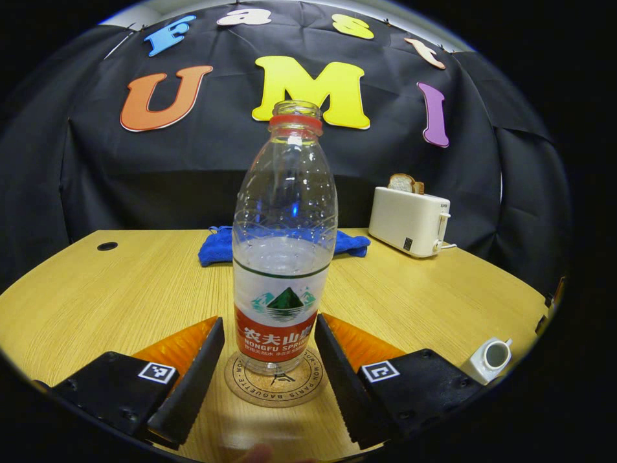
What is the distance between the round coaster at (274, 388) and the point at (164, 232), measured point to point? Use a full sentence. -> The actual distance between the round coaster at (274, 388) and the point at (164, 232) is close to 46.2cm.
Could you estimate how far the round coaster at (274, 388) is from the camera? Use a full sentence. -> Along the camera's viewing axis, the round coaster at (274, 388) is 10.3cm out.
Camera distance of the point at (188, 243)? Use a full sentence. -> The distance from the camera to the point at (188, 243) is 37.1cm.
Say the depth of the point at (311, 201). Use a full sentence. -> The point at (311, 201) appears at a camera distance of 9.4cm.
